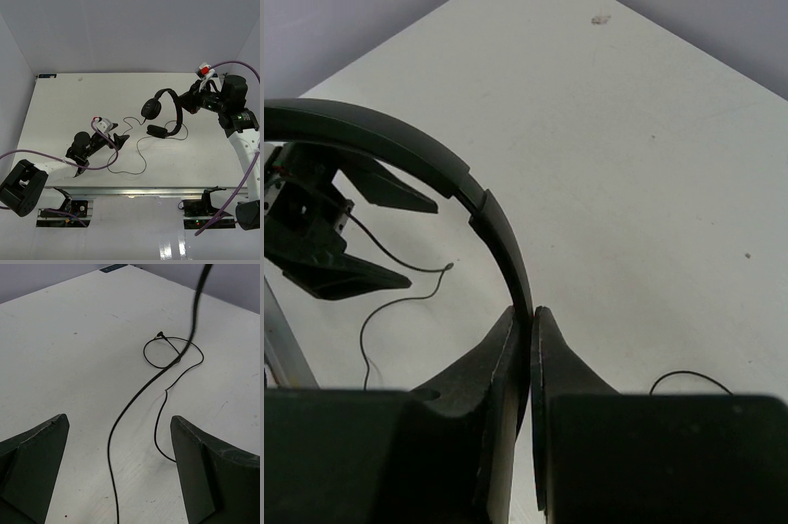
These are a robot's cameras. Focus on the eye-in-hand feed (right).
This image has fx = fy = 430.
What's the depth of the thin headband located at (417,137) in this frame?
About 11.6 cm.
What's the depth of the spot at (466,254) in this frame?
About 55.5 cm.
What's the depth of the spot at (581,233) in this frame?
About 53.6 cm.
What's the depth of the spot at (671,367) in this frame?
About 44.2 cm.
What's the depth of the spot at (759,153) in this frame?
About 53.3 cm.
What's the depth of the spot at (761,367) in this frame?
About 42.4 cm.
